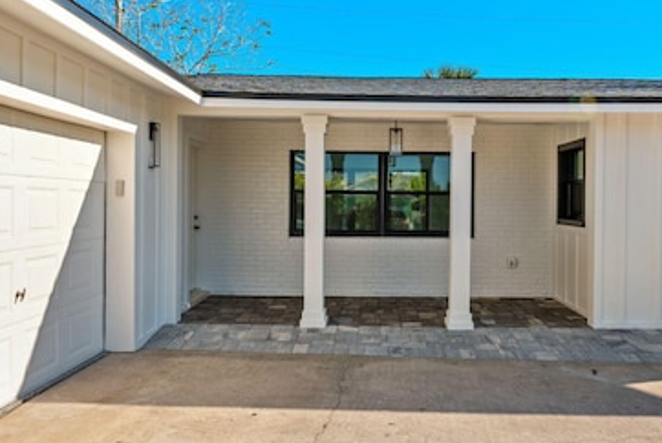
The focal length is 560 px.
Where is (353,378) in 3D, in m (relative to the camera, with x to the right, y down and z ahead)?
(0.22, 1.40, 5.12)

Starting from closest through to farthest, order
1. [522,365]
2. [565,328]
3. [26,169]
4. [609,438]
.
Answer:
[609,438]
[26,169]
[522,365]
[565,328]

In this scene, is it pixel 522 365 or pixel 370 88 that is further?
pixel 370 88

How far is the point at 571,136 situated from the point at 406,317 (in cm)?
345

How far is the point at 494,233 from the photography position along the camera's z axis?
880 cm

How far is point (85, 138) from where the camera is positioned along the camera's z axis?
17.4 feet

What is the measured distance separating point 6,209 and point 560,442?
13.8ft

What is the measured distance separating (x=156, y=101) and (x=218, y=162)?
8.60 feet

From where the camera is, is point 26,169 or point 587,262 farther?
point 587,262

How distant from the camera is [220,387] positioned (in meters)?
4.95

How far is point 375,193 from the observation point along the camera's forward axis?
352 inches

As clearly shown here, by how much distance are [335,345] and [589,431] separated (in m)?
2.93

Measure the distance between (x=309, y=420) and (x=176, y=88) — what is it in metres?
3.50

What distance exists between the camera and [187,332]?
672 centimetres

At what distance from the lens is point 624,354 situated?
5621 millimetres

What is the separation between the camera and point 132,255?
5.90 metres

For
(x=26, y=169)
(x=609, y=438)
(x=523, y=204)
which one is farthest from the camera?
(x=523, y=204)

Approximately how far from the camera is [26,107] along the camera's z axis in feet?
14.1

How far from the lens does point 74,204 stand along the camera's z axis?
205 inches

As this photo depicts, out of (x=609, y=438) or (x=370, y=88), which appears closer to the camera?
(x=609, y=438)

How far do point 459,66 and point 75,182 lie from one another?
60.2ft

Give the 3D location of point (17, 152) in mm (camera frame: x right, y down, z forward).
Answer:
(-2308, -522, 4379)

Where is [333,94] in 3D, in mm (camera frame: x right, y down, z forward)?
(47, -1471, 6401)
